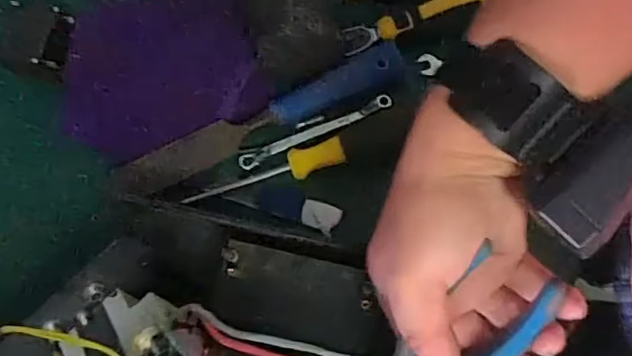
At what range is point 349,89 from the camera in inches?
16.48

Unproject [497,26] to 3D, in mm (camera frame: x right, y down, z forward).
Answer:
(75, -62, 226)

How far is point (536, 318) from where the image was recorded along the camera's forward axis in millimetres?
257

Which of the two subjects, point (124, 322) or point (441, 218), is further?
point (124, 322)

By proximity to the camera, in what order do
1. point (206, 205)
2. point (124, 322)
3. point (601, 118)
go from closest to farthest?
point (601, 118), point (124, 322), point (206, 205)

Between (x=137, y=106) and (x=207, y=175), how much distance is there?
0.077 m

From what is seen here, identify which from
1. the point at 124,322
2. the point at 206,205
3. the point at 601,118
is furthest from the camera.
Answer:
the point at 206,205

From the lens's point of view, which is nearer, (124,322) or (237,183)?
(124,322)

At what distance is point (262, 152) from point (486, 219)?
21.4cm

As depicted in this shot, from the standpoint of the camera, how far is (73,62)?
1.429 feet

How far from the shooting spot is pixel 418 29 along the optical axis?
0.422m

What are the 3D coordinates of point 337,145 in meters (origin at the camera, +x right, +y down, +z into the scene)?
(0.016, -0.024, 0.401)

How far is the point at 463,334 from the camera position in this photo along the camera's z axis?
280 millimetres

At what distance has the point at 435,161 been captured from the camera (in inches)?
9.32

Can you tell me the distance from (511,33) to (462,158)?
0.181 feet

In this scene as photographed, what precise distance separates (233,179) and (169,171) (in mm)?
47

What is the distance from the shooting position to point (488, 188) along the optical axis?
244mm

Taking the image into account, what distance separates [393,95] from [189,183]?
167 millimetres

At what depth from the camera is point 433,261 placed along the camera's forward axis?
0.228 metres

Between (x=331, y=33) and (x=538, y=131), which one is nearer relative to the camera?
(x=538, y=131)

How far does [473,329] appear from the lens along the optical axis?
279 millimetres

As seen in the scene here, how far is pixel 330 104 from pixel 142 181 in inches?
5.93

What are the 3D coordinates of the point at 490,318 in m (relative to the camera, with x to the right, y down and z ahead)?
(0.090, 0.072, 0.281)
